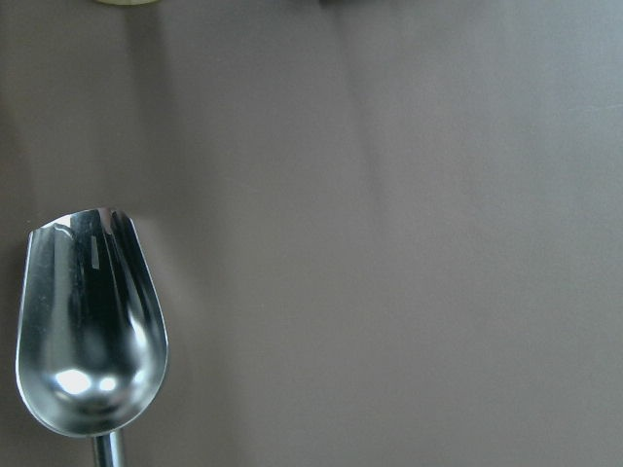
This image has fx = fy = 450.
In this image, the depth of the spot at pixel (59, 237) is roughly 309 mm.
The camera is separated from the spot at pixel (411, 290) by 337 mm.
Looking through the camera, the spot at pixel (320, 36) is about 330 mm away.
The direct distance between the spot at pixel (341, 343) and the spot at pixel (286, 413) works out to 65 mm.
